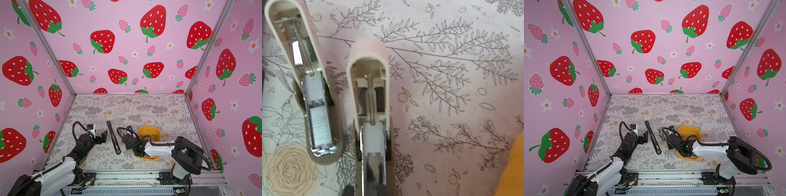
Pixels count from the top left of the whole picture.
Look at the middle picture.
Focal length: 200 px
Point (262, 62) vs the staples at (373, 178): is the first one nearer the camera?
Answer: Nope
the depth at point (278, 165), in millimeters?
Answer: 146
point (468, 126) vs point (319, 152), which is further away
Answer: point (468, 126)
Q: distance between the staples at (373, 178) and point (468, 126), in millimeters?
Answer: 81
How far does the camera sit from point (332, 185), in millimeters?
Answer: 146
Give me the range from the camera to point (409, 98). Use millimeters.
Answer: 165
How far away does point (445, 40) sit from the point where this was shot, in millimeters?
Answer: 180
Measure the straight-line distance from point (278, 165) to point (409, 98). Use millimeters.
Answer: 112
